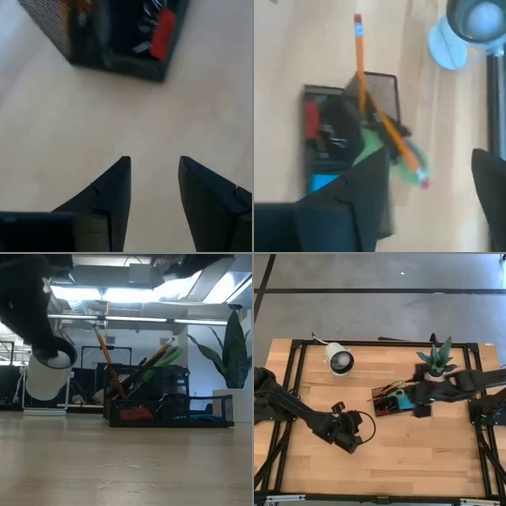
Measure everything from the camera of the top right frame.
What is the depth gap between the gripper fingertips and the red-tipped marker at column 311, row 119, along the approach direction only? Use cm. Just the number.

17.7

Which way is the red-tipped marker at column 311, row 119 from the gripper, left or right?

left

